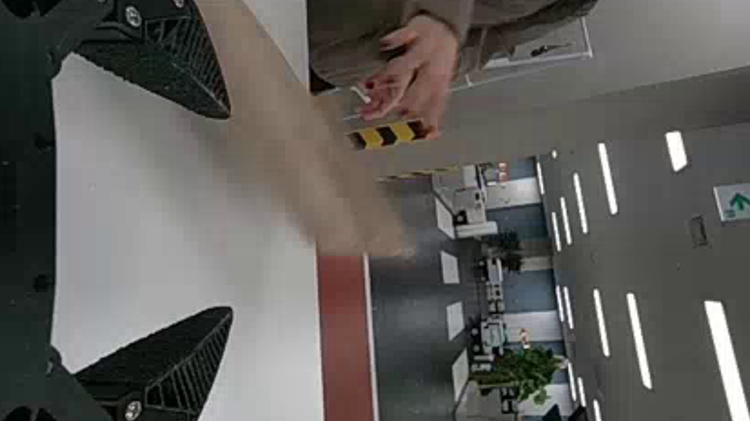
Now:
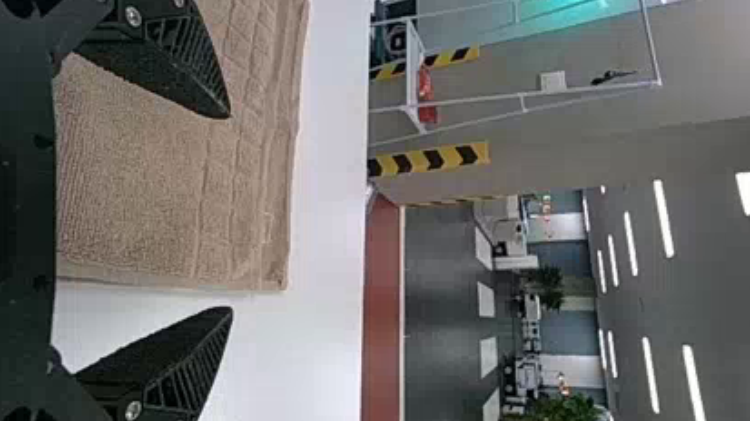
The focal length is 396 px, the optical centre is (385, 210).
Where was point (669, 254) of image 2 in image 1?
[613, 212]
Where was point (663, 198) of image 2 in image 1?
[607, 160]
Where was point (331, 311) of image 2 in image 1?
[287, 286]
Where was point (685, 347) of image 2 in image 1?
[629, 295]
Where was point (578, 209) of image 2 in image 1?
[533, 174]
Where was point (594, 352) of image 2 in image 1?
[553, 308]
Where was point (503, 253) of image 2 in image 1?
[464, 221]
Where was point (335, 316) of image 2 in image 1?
[291, 291]
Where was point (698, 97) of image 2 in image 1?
[625, 65]
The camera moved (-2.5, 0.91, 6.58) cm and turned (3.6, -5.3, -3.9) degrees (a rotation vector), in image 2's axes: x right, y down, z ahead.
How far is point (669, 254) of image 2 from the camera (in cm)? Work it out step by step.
Match in image 1: (613, 212)
Lens distortion: small
With the camera's turn undone = (613, 212) rotated by (-3.6, 5.3, 3.9) degrees = (664, 256)
Disparity in x = 664 - 669 = -5 px, too small to triangulate
Estimated depth ~ 547.4 cm
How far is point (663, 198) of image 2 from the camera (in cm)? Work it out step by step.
Match in image 1: (607, 160)
Lens distortion: small
With the camera's turn undone = (607, 160) rotated by (-3.6, 5.3, 3.9) degrees = (659, 200)
Disparity in x = 659 - 663 = -4 px, too small to triangulate
Estimated depth ~ 554.0 cm
